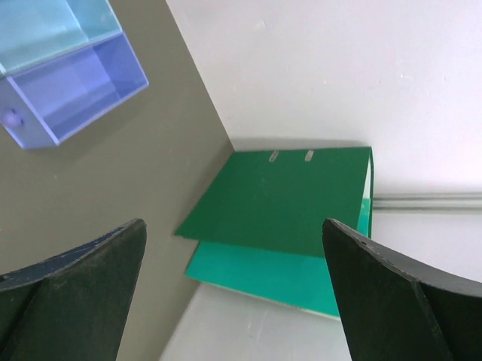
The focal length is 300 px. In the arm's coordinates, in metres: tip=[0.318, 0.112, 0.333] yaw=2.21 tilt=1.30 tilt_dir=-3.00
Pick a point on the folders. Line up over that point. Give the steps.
Folders: at (279, 204)
Where the gripper would land: left of the picture
Error right in the picture ~ 0.361 m
Error up in the picture ~ 0.035 m
Picture right, in the arm's axes = (cos(yaw), sin(yaw)) = (cos(2.21), sin(2.21)) = (-0.597, 0.803)
Picture up, in the arm's axes = (-sin(yaw), cos(yaw)) = (-0.803, -0.597)
Move = error right * picture right + error up * picture up = 0.361 * (-0.597, 0.803) + 0.035 * (-0.803, -0.597) = (-0.244, 0.269) m
Target = tip + move = (0.318, 0.112) + (-0.244, 0.269) = (0.074, 0.381) m
Distance to move = sqrt((-0.244)**2 + 0.269**2) = 0.363 m
Lined up before the move (within 0.02 m)? 0.363 >= 0.02, so no
